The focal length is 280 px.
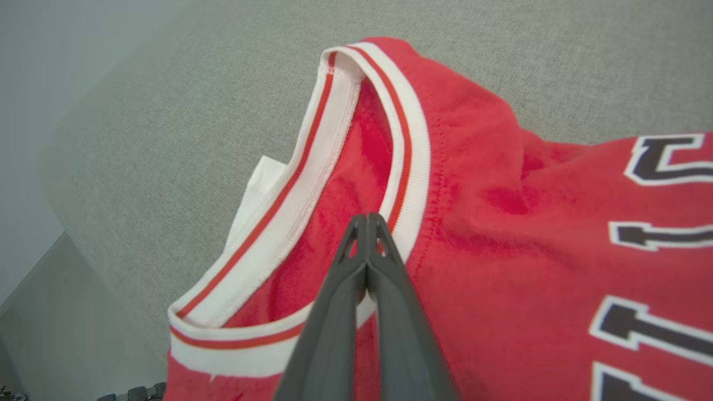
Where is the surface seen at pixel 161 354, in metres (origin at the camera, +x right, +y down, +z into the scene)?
(-0.124, 0.099, 0.169)

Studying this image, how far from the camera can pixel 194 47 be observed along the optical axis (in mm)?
295

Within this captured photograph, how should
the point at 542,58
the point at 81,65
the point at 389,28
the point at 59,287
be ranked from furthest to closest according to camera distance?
the point at 59,287
the point at 81,65
the point at 389,28
the point at 542,58

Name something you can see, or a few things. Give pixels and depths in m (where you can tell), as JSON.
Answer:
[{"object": "white-and-red neckband", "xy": [409, 140], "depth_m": 0.115}, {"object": "black-and-white lettering", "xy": [657, 234]}]

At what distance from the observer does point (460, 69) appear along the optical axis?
0.567ft

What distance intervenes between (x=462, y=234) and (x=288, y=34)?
0.793 feet

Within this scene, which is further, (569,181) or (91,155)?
(91,155)

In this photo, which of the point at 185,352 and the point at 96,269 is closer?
the point at 185,352

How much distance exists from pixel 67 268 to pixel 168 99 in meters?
0.611

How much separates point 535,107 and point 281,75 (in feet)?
0.593

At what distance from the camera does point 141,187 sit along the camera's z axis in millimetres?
220

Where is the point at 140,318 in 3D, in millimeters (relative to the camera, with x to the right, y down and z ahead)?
(-149, 83, 185)

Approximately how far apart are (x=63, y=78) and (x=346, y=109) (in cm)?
60.8

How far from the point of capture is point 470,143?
11.2 cm

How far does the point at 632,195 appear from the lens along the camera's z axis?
0.092m

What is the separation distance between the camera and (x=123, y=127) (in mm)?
264

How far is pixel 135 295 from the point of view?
19.2cm

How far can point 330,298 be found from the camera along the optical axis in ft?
0.223
